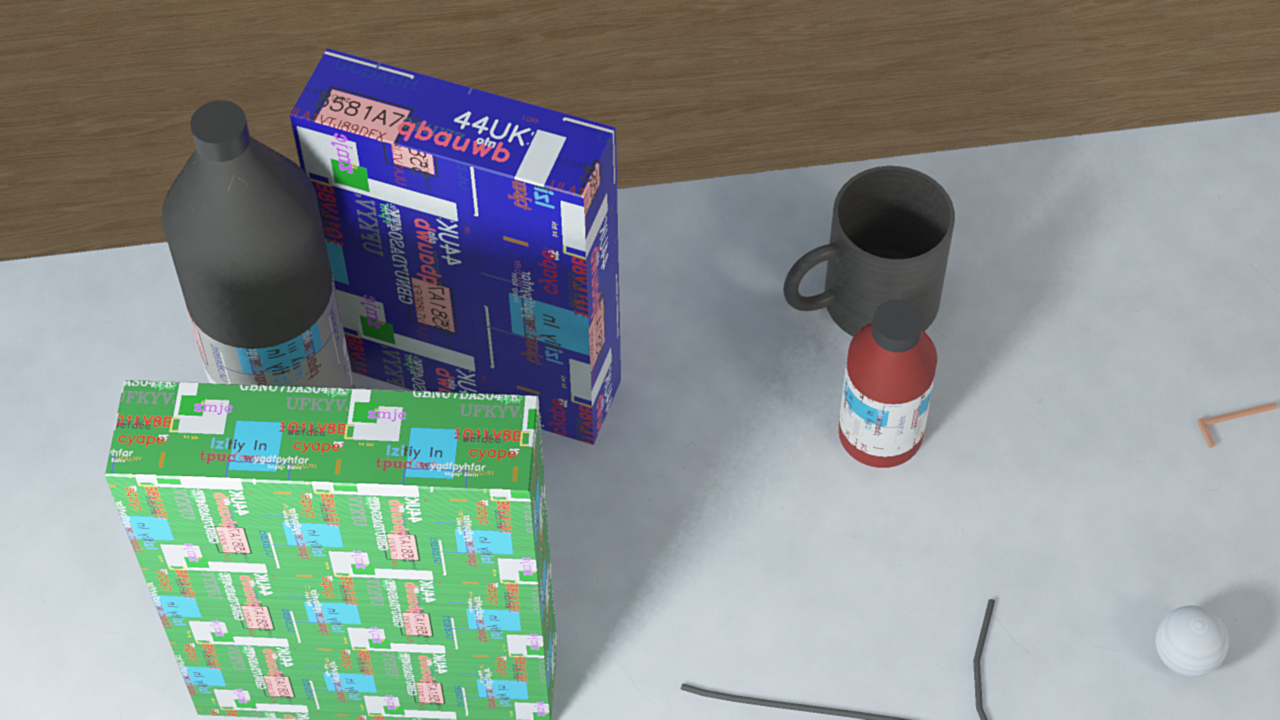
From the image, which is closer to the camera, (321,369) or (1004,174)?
(321,369)

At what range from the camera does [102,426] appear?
151.9 cm

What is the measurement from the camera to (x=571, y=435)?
1.51 m

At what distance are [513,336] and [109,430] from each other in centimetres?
28.7

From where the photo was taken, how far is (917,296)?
1.51m

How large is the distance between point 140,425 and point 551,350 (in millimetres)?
321

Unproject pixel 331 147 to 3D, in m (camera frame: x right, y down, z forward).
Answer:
(-0.176, -0.121, 1.333)

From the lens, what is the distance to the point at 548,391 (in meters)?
1.47

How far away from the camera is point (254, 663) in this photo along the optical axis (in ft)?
4.40

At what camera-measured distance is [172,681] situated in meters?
1.42

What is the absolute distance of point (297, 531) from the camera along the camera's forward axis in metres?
1.21

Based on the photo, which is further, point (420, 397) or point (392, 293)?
point (392, 293)

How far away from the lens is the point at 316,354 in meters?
1.40

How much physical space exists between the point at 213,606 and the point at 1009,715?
1.572 ft

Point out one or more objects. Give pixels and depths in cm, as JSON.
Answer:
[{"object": "mug", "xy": [882, 229], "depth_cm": 157.0}, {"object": "bottle", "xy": [253, 260], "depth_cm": 129.9}]

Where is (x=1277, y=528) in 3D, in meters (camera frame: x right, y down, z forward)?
(0.403, 0.106, 1.474)

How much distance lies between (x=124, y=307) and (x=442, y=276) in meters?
0.28

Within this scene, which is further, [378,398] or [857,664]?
[857,664]
